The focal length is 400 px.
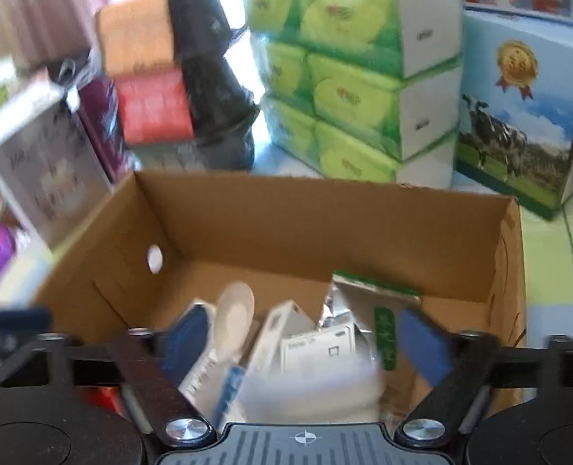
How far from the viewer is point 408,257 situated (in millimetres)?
321

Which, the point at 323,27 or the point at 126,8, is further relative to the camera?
the point at 126,8

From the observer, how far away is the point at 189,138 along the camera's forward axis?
467 millimetres

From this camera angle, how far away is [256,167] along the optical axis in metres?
0.553

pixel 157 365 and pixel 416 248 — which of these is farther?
pixel 416 248

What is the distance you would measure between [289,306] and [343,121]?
19.7 centimetres

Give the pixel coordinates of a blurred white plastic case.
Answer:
(317, 392)

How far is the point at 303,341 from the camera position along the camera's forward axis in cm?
26.9

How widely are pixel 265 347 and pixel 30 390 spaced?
0.240 m

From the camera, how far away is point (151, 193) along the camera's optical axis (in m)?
0.378

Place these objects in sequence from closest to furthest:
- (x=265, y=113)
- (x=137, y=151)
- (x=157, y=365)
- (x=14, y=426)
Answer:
(x=14, y=426) < (x=157, y=365) < (x=137, y=151) < (x=265, y=113)

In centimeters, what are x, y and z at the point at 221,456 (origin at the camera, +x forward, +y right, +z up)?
(5.3, -1.0, -3.3)

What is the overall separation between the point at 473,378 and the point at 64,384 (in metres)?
0.084

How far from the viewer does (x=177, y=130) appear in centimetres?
46.4

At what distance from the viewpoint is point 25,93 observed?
472mm

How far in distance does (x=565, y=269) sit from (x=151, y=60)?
1.630 ft

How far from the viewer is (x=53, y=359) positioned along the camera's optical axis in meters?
0.077

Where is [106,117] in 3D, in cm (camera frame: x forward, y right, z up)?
(53.6, -26.5, 16.6)
